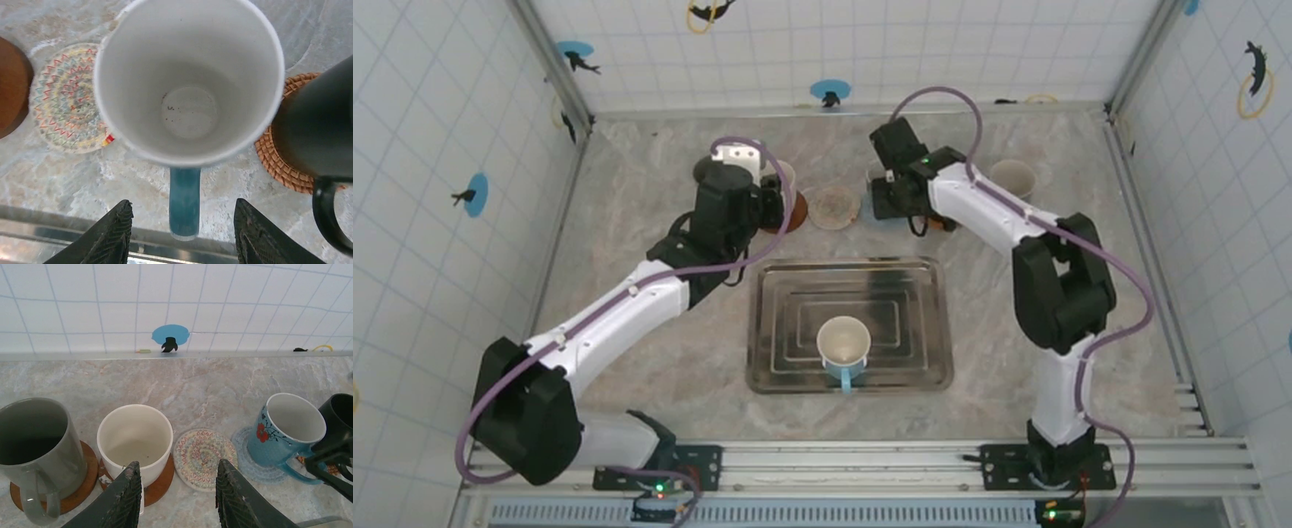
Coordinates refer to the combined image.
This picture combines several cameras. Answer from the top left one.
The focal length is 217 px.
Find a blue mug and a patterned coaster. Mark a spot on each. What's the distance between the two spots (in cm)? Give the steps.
Blue mug: pixel (191, 82), depth ≈ 18.5 cm
Patterned coaster: pixel (63, 99), depth ≈ 20.3 cm
Difference across the image ≈ 12.0 cm
Depth difference = 20.3 − 18.5 = 1.8 cm
Distance = √(difference across the image² + depth difference²) = √(12.0² + 1.8²) = 12.1 cm
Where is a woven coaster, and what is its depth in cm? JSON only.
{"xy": [281, 165], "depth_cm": 18.5}
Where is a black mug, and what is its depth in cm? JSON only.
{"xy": [318, 127], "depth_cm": 11.9}
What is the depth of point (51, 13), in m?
0.219
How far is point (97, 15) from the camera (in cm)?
21.5
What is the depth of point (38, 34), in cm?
21.8
